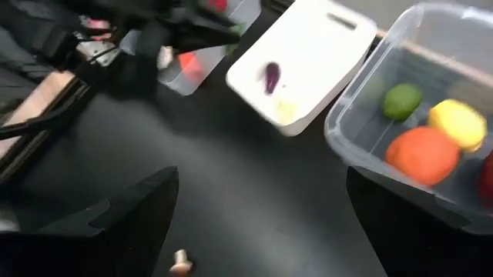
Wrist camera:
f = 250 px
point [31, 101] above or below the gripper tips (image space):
above
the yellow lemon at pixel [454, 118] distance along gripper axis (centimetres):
21
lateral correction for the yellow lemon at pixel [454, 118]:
right
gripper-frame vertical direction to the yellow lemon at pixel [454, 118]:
down
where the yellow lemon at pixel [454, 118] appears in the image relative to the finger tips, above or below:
above
